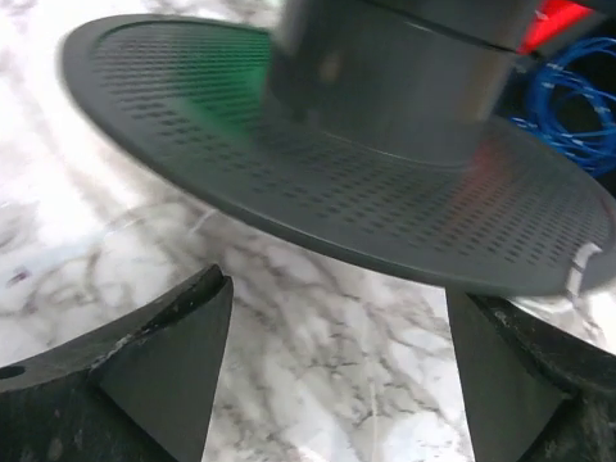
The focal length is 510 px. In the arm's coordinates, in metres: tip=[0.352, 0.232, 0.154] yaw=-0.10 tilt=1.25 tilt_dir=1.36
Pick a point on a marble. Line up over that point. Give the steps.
Marble: at (339, 420)
Where the gripper would land: (335, 283)
Error right in the picture ≈ 0.040 m
Error up in the picture ≈ -0.040 m
Picture right, in the arm's axes = (cos(yaw), sin(yaw)) = (cos(-0.10), sin(-0.10)) = (0.995, -0.100)
Picture up, in the arm's axes = (-sin(yaw), cos(yaw)) = (0.100, 0.995)
Move = error right × picture right + error up × picture up = 0.040 × (0.995, -0.100) + (-0.040) × (0.100, 0.995) = (0.036, -0.044) m
New position = tip + move = (0.352, 0.232) + (0.036, -0.044) = (0.388, 0.188) m
Length of the move = √(0.036² + (-0.044)²) = 0.057 m
Lined up before the move (within 0.02 m)? 0.057 ≥ 0.02, so no
